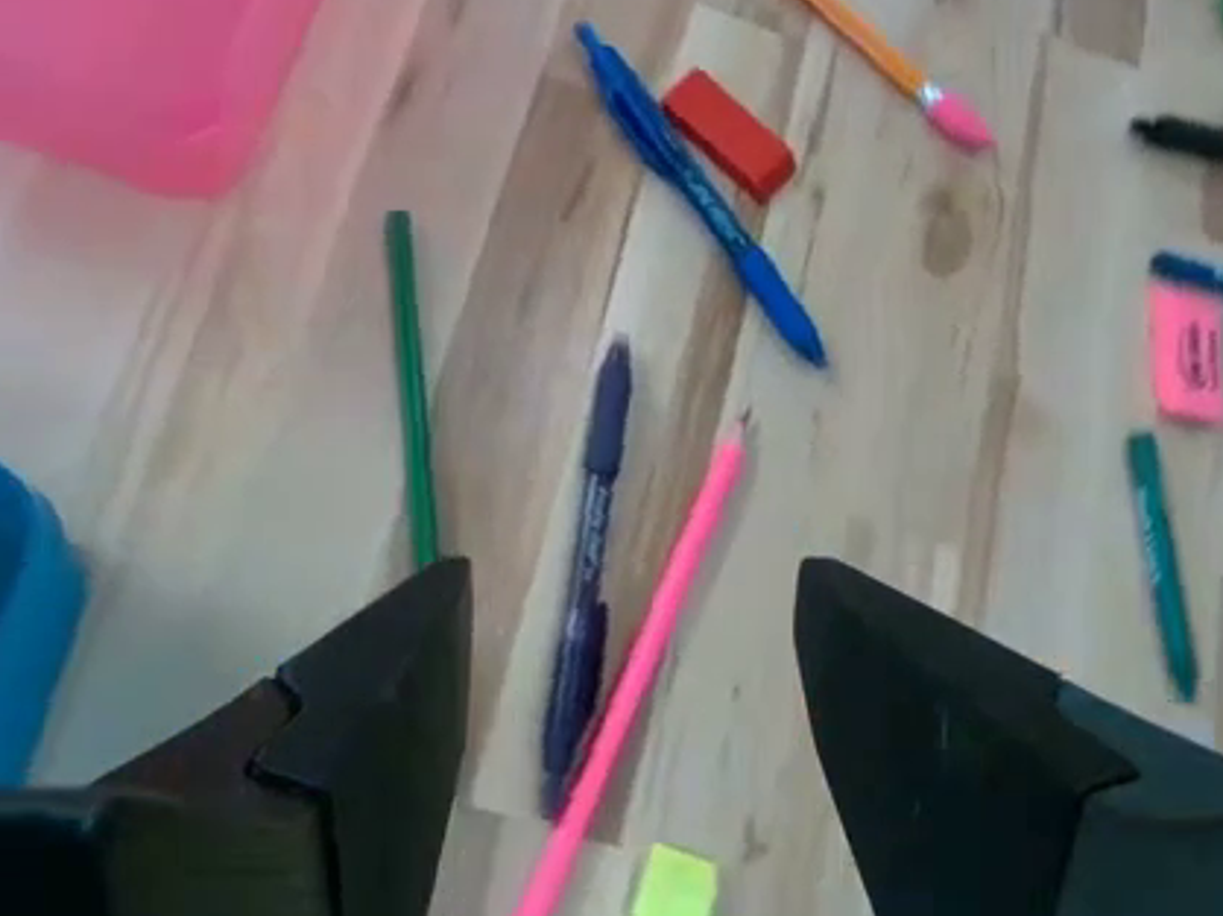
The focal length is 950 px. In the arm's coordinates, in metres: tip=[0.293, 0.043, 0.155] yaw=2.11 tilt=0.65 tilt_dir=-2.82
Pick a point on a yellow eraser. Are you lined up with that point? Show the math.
Yellow eraser: at (662, 905)
Going straight down, the gripper lands at: (510, 672)
Gap right in the image ~ 0.044 m
Gap up in the image ~ -0.063 m
Image right, in the arm's axes = (cos(yaw), sin(yaw)) = (cos(2.11), sin(2.11)) = (-0.513, 0.858)
Image up, in the arm's axes = (-sin(yaw), cos(yaw)) = (-0.858, -0.513)
Move = gap right * image right + gap up * image up = 0.044 * (-0.513, 0.858) + (-0.063) * (-0.858, -0.513) = (0.031, 0.070) m
Target = tip + move = (0.293, 0.043) + (0.031, 0.070) = (0.324, 0.113) m
Distance to move = sqrt(0.031**2 + 0.070**2) = 0.077 m
Lined up (within 0.02 m)? 0.077 >= 0.02, so no
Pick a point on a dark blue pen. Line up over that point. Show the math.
Dark blue pen: at (589, 534)
Going straight down, the gripper lands at: (510, 672)
Gap right in the image ~ 0.023 m
Gap up in the image ~ 0.041 m
Image right, in the arm's axes = (cos(yaw), sin(yaw)) = (cos(2.11), sin(2.11)) = (-0.513, 0.858)
Image up, in the arm's axes = (-sin(yaw), cos(yaw)) = (-0.858, -0.513)
Move = gap right * image right + gap up * image up = 0.023 * (-0.513, 0.858) + 0.041 * (-0.858, -0.513) = (-0.047, -0.001) m
Target = tip + move = (0.293, 0.043) + (-0.047, -0.001) = (0.246, 0.042) m
Distance to move = sqrt((-0.047)**2 + (-0.001)**2) = 0.047 m
Lined up before moving (within 0.02 m)? 0.047 >= 0.02, so no
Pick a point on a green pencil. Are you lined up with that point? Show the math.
Green pencil: at (408, 390)
Going straight down, the gripper lands at: (510, 672)
Gap right in the image ~ -0.032 m
Gap up in the image ~ 0.083 m
Image right, in the arm's axes = (cos(yaw), sin(yaw)) = (cos(2.11), sin(2.11)) = (-0.513, 0.858)
Image up, in the arm's axes = (-sin(yaw), cos(yaw)) = (-0.858, -0.513)
Move = gap right * image right + gap up * image up = -0.032 * (-0.513, 0.858) + 0.083 * (-0.858, -0.513) = (-0.055, -0.070) m
Target = tip + move = (0.293, 0.043) + (-0.055, -0.070) = (0.238, -0.027) m
Distance to move = sqrt((-0.055)**2 + (-0.070)**2) = 0.089 m
Lined up (within 0.02 m)? 0.089 >= 0.02, so no
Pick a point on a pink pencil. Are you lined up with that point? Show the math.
Pink pencil: at (662, 613)
Going straight down, the gripper lands at: (510, 672)
Gap right in the image ~ 0.045 m
Gap up in the image ~ 0.017 m
Image right, in the arm's axes = (cos(yaw), sin(yaw)) = (cos(2.11), sin(2.11)) = (-0.513, 0.858)
Image up, in the arm's axes = (-sin(yaw), cos(yaw)) = (-0.858, -0.513)
Move = gap right * image right + gap up * image up = 0.045 * (-0.513, 0.858) + 0.017 * (-0.858, -0.513) = (-0.038, 0.030) m
Target = tip + move = (0.293, 0.043) + (-0.038, 0.030) = (0.255, 0.073) m
Distance to move = sqrt((-0.038)**2 + 0.030**2) = 0.048 m
Lined up (within 0.02 m)? 0.048 >= 0.02, so no
